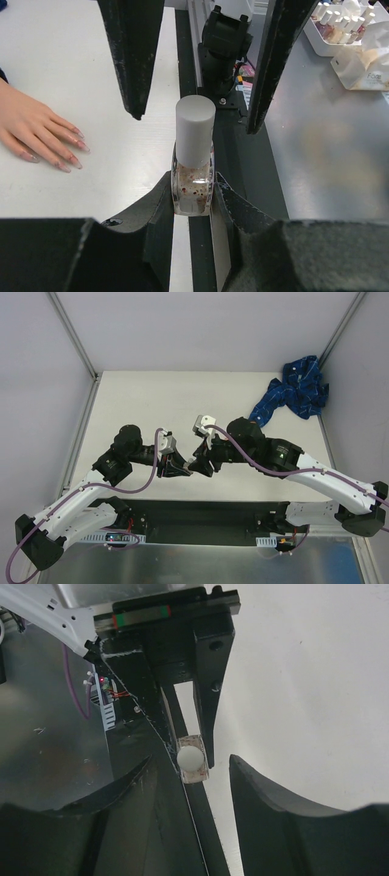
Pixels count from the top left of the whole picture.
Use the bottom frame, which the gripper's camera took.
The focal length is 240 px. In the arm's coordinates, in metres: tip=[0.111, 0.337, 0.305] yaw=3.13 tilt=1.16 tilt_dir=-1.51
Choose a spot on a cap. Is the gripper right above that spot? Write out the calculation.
Cap: pixel (190, 758)
Where the gripper would land: (198, 766)
Error right in the picture ≈ -0.005 m
Error up in the picture ≈ 0.005 m
Picture right, in the arm's axes = (cos(yaw), sin(yaw)) = (cos(3.13), sin(3.13)) = (-1.000, 0.012)
Picture up, in the arm's axes = (-sin(yaw), cos(yaw)) = (-0.012, -1.000)
Move = error right × picture right + error up × picture up = -0.005 × (-1.000, 0.012) + 0.005 × (-0.012, -1.000) = (0.005, -0.005) m
New position = tip + move = (0.111, 0.337) + (0.005, -0.005) = (0.116, 0.332) m
Length of the move = √(0.005² + (-0.005)²) = 0.007 m
Lined up (within 0.02 m)? 0.007 < 0.02, so yes
